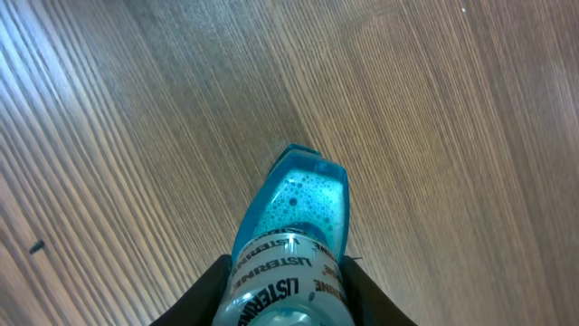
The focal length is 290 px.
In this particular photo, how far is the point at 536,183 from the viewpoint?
0.827 ft

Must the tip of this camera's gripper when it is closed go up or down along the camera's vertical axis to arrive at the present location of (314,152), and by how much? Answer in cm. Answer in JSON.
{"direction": "up", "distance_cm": 4.3}

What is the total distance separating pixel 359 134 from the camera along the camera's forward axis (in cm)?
23.1

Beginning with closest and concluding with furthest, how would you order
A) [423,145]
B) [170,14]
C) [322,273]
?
[322,273], [170,14], [423,145]

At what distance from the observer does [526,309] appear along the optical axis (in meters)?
0.268

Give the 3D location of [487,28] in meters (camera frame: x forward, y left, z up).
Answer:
(0.230, -0.159, 0.106)

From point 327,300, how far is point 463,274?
0.819ft

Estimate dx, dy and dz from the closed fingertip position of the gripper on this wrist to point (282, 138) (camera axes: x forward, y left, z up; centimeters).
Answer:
(13.1, 0.3, 5.4)

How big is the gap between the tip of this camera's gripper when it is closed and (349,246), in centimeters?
16.1

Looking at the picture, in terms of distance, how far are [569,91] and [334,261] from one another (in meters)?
0.289

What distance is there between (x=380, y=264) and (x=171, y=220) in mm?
175

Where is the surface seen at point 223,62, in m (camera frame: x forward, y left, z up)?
(0.214, 0.046, 0.073)

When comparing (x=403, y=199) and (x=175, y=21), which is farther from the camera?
(x=403, y=199)

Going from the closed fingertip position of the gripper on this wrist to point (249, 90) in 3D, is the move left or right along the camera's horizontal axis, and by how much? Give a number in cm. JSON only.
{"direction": "left", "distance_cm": 2.8}

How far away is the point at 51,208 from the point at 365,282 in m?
0.242

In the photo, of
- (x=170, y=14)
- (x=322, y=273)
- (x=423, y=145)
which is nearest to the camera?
(x=322, y=273)

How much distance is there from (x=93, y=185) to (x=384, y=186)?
224 mm

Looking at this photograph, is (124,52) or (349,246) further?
(349,246)

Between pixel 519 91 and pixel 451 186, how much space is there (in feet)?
0.313

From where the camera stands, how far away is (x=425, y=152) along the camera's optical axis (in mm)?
239

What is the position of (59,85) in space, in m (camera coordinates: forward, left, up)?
(0.205, 0.161, 0.054)

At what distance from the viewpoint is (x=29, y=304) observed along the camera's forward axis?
22.4cm

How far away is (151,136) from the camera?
0.708ft

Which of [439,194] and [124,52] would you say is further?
[439,194]

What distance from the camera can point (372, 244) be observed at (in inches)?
9.62

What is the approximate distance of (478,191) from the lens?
248 mm

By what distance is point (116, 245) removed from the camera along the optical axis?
224 millimetres
